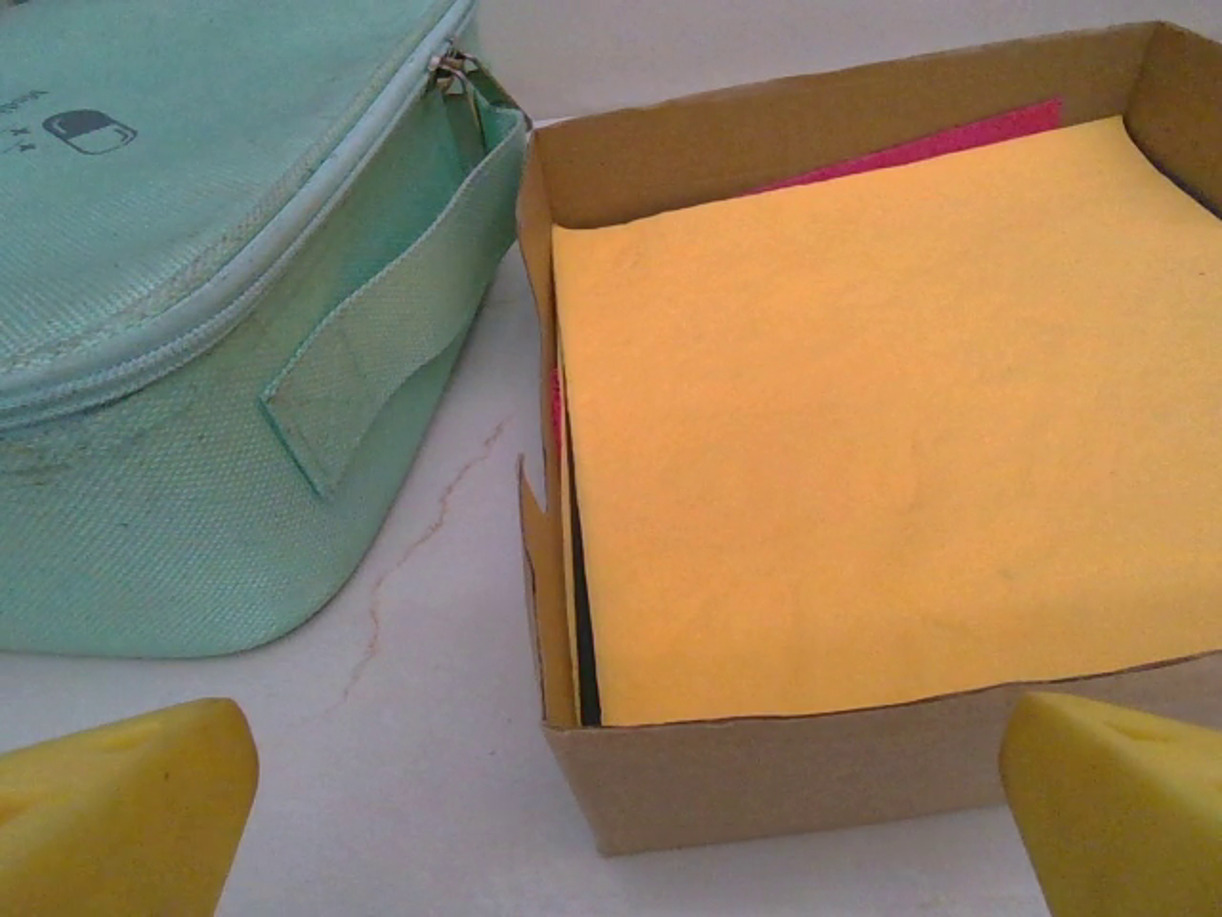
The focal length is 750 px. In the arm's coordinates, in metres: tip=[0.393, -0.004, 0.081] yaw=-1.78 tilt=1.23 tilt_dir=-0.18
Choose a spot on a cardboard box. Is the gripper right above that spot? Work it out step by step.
Cardboard box: at (680, 784)
Spot straight below the gripper: (664, 892)
Offset right in the image ≈ 0.006 m
Offset up in the image ≈ 0.006 m
Image right, in the arm's axes = (cos(yaw), sin(yaw)) = (cos(-1.78), sin(-1.78)) = (-0.208, -0.978)
Image up, in the arm's axes = (-sin(yaw), cos(yaw)) = (0.978, -0.208)
Move = offset right * image right + offset up * image up = 0.006 * (-0.208, -0.978) + 0.006 * (0.978, -0.208) = (0.005, -0.007) m
Goal = tip + move = (0.393, -0.004) + (0.005, -0.007) = (0.398, -0.011) m
Distance to move = sqrt(0.005^2 + (-0.007)^2) = 0.009 m
Lined up (within 0.02 m)? 0.009 < 0.02, so yes
